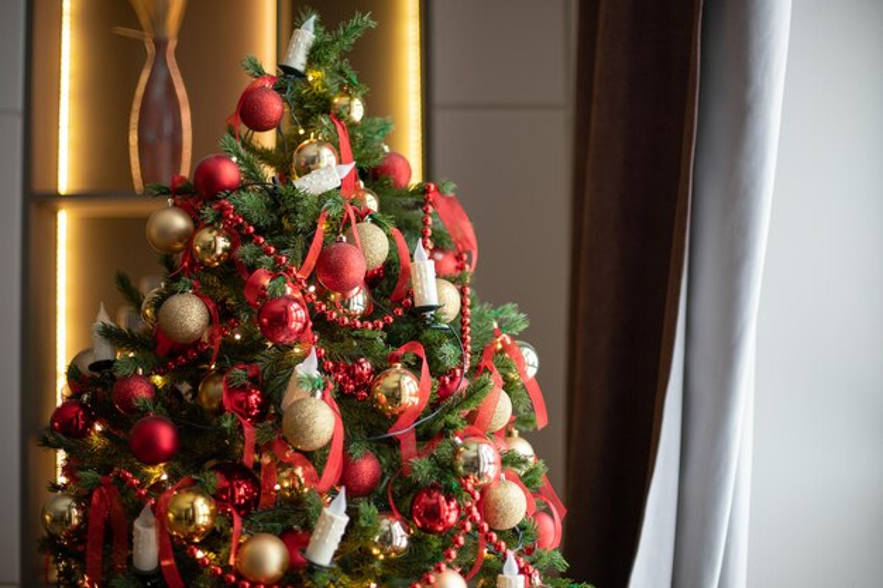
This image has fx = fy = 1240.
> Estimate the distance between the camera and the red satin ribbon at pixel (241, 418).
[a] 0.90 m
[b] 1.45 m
b
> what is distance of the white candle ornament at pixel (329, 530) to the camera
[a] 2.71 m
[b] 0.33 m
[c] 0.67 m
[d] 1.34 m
d
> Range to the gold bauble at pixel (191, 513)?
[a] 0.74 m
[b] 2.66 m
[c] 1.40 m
c
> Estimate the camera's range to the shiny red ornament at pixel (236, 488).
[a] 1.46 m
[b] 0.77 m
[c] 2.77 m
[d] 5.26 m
a
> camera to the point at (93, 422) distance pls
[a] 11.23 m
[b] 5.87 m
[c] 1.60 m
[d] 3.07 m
c
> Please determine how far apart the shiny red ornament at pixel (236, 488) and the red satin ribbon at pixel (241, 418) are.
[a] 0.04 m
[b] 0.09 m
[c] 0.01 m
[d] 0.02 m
b
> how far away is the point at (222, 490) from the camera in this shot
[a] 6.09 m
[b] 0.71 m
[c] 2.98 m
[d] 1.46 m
d
